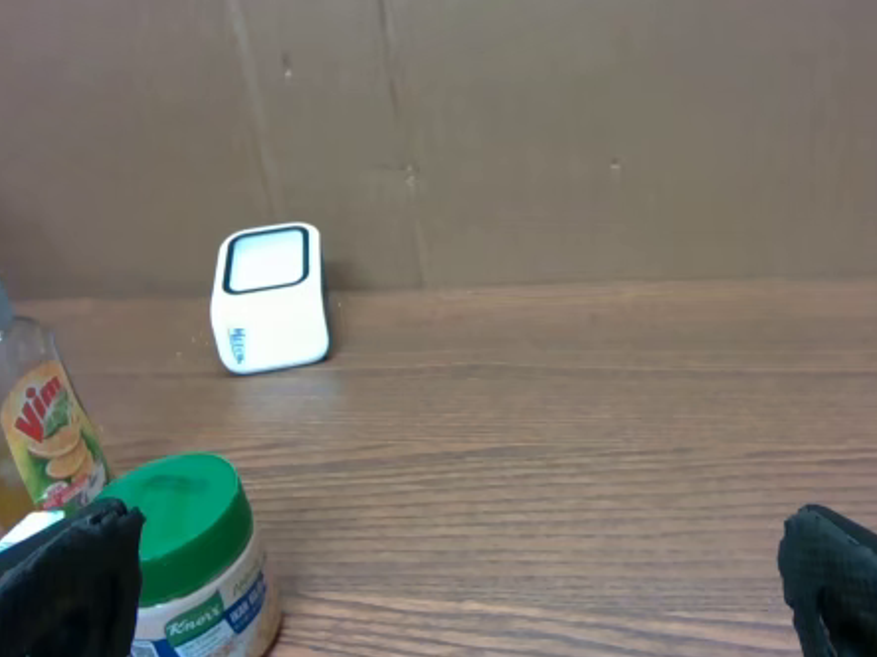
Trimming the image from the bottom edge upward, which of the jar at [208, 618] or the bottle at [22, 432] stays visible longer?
the bottle

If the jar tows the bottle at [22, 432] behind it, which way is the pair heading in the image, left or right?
right

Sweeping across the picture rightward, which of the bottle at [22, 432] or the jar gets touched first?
the bottle

